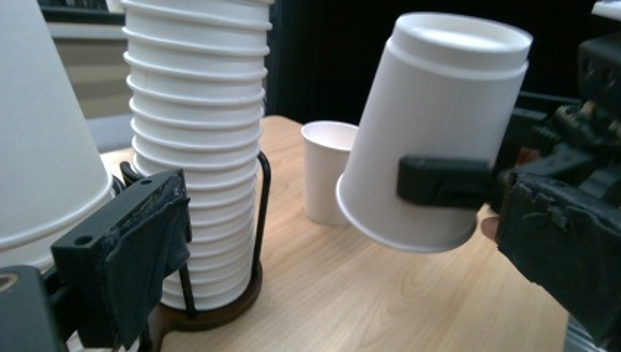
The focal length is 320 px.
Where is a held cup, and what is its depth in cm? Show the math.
Pixel: (440, 132)
Edges: (365, 108), (497, 152)
Apparent span = √((497 − 365)² + (152 − 108)²) = 139 px
Actual span ≈ 6.8 cm
Depth = focal length × actual span / apparent span = 320 × 6.8 / 139 = 15.7 cm
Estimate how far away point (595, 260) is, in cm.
6.5
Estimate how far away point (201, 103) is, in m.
0.179
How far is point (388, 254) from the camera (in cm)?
35.8
